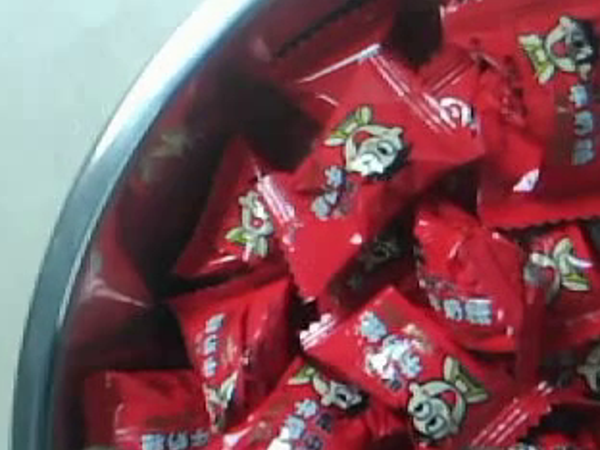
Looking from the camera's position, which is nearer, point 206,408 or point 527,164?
point 527,164

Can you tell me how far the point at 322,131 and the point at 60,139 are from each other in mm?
69

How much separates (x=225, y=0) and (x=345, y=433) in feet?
0.27

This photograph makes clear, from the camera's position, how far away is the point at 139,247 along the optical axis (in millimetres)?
194

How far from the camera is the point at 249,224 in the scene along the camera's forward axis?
0.19m

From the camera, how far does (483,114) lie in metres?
0.18

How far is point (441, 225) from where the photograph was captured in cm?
16.9

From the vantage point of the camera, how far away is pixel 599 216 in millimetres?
176

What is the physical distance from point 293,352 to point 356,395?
0.02m

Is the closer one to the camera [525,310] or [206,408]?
[525,310]

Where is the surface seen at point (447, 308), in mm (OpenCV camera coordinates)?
(26, 15, 167)

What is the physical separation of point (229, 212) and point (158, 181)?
16 mm

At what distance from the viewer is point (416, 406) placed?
173 millimetres

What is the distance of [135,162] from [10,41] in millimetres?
69

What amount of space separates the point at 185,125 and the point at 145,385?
0.05 meters

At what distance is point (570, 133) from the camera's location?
168mm

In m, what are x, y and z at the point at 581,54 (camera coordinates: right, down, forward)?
(0.050, -0.030, 0.172)

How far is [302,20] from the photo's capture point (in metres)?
0.18

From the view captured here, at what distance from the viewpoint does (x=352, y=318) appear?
7.15 inches

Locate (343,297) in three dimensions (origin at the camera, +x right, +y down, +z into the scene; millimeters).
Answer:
(9, 14, 188)

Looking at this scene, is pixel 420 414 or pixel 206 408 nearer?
pixel 420 414
